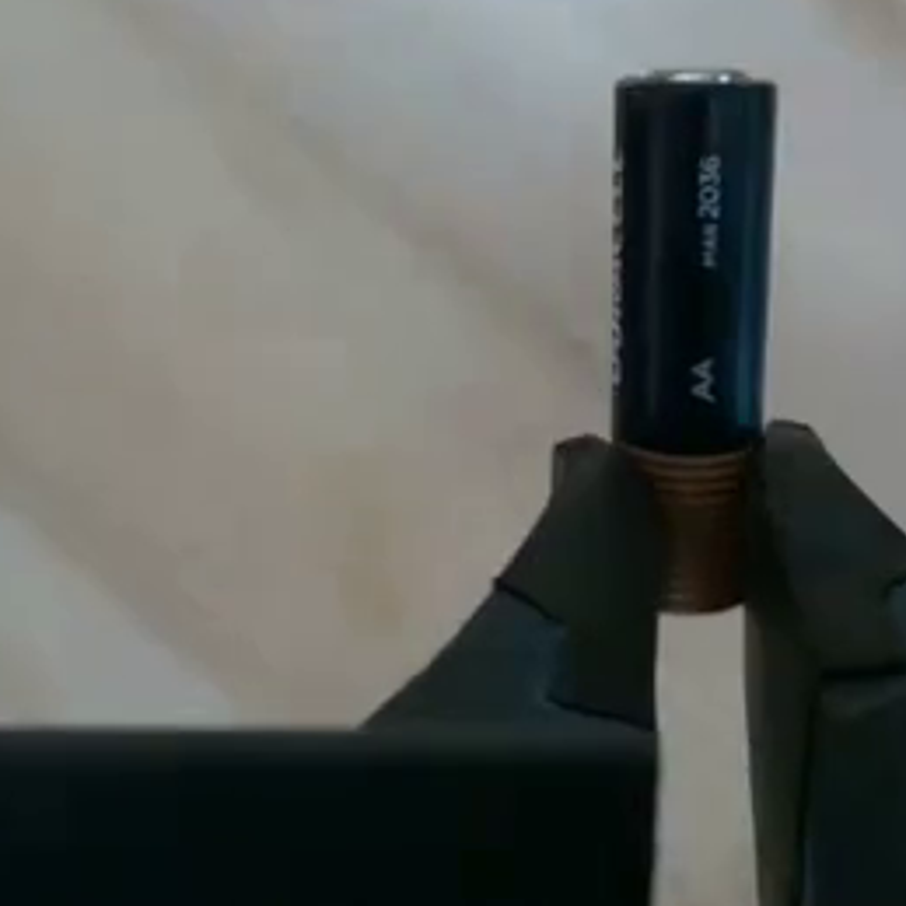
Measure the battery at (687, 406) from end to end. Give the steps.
Physical size ≈ 4.2 cm
Endpoints: (681, 610), (697, 72)
Apparent size = √((697 - 681)² + (610 - 72)²) = 538 px
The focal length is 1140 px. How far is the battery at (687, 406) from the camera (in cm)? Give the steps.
Distance = focal length · physical size / apparent size = 1140 · 4.2 / 538 = 8.9 cm
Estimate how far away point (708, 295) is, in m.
0.095
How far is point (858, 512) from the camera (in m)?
0.085
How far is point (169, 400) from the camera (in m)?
0.161
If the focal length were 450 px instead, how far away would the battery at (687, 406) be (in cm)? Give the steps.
Distance = focal length · physical size / apparent size = 450 · 4.2 / 538 = 3.5 cm
